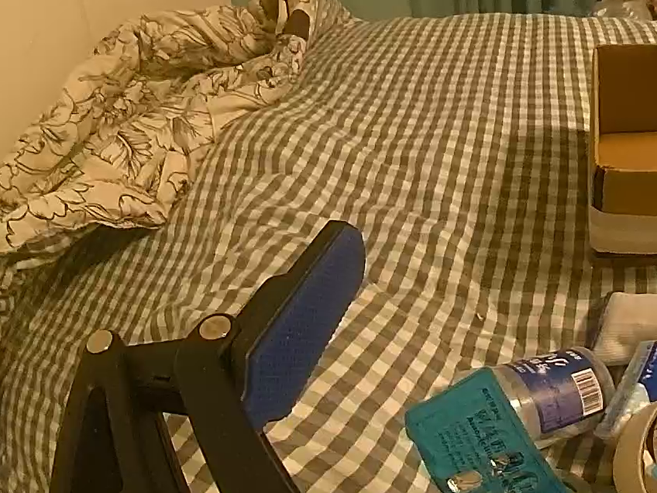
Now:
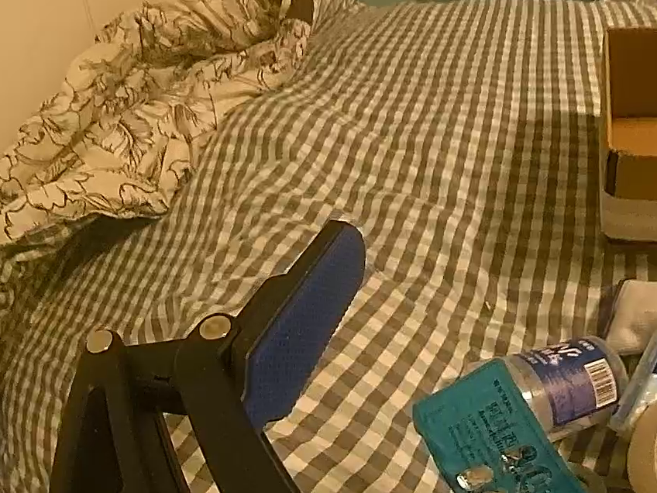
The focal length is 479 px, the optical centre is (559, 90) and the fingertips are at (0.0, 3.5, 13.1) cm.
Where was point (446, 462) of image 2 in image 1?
[437, 467]
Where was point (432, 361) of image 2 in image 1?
[424, 370]
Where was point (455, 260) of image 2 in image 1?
[447, 273]
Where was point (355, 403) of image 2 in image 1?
[349, 409]
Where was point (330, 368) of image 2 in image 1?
[325, 376]
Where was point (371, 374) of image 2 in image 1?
[364, 381]
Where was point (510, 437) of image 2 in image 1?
[498, 443]
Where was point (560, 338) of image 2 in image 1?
[549, 348]
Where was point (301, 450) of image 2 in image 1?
[297, 454]
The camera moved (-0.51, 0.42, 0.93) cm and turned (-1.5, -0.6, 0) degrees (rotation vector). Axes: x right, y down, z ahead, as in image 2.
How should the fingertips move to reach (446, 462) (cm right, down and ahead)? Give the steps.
Match in image 1: (437, 467)
Lens distortion: too large to triangulate
Depth by eye ≈ 19.2 cm
Right of the camera ≈ -6.0 cm
Down from the camera ≈ 19.8 cm
From the fingertips = (right, down, depth) - fingertips = (-6.0, 19.8, 19.2) - (0.0, 3.5, 13.1) = (-6.0, 16.3, 6.1) cm
Between the fingers? no
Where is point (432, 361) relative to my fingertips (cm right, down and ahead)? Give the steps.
Match in image 1: (424, 370)
Lens distortion: too large to triangulate
Depth by eye ≈ 25.7 cm
Right of the camera ≈ -8.0 cm
Down from the camera ≈ 16.9 cm
From the fingertips = (right, down, depth) - fingertips = (-8.0, 16.9, 25.7) - (0.0, 3.5, 13.1) = (-8.0, 13.4, 12.6) cm
Between the fingers? no
